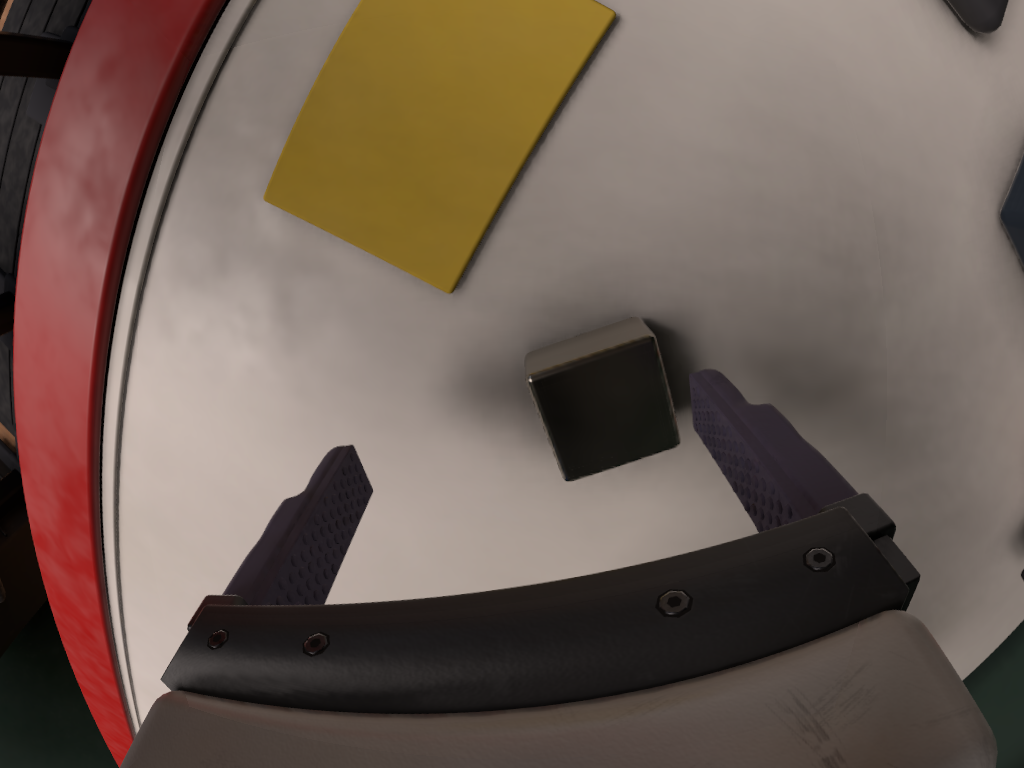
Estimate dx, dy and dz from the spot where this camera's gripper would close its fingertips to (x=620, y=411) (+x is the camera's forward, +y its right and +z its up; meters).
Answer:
(0.022, 0.037, 0.007)

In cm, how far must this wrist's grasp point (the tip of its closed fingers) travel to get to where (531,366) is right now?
3.4

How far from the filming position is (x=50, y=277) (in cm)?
16.7

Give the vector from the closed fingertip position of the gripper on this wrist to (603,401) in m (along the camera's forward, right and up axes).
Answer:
(0.020, 0.030, 0.011)

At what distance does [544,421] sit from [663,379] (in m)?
0.047

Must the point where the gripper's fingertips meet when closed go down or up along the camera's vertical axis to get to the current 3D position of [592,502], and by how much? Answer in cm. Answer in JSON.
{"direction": "down", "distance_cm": 4.0}

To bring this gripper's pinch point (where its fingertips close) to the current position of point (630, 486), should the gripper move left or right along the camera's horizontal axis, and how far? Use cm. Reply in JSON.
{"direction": "right", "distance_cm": 5.4}

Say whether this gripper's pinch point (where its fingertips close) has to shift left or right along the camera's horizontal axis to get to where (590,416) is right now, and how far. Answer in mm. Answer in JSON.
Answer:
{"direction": "right", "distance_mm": 26}

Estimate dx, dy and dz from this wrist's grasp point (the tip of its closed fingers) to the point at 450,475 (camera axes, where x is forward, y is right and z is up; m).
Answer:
(0.067, -0.032, -0.026)

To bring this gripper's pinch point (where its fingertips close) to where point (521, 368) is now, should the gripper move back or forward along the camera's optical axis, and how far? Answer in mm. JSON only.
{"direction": "forward", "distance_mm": 46}

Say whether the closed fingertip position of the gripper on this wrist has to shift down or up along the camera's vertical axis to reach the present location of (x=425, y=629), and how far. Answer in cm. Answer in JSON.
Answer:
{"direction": "down", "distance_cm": 1.6}

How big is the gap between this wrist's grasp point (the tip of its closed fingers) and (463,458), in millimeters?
70

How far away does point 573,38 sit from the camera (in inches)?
5.58

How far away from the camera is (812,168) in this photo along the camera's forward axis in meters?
0.160

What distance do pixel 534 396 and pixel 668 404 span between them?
5.1 centimetres

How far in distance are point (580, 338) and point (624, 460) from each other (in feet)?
0.167

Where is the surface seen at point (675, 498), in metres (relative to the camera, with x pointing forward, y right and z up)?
(0.223, 0.081, -0.057)

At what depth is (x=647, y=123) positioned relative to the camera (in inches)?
6.22

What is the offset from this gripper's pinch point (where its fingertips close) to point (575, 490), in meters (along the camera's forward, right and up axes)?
(0.070, 0.027, -0.033)

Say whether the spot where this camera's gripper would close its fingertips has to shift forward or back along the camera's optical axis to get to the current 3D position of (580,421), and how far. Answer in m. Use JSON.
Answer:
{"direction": "forward", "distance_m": 0.024}
